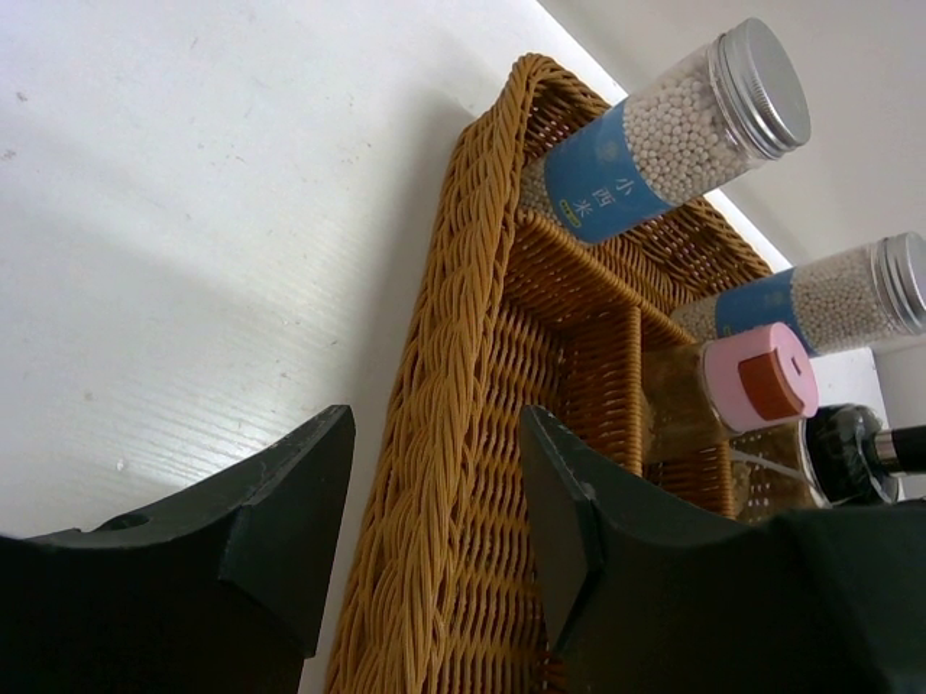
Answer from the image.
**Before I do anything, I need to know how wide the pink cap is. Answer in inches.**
2.1

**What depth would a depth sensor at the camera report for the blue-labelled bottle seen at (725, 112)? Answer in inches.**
9.0

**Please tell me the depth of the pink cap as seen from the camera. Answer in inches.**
10.0

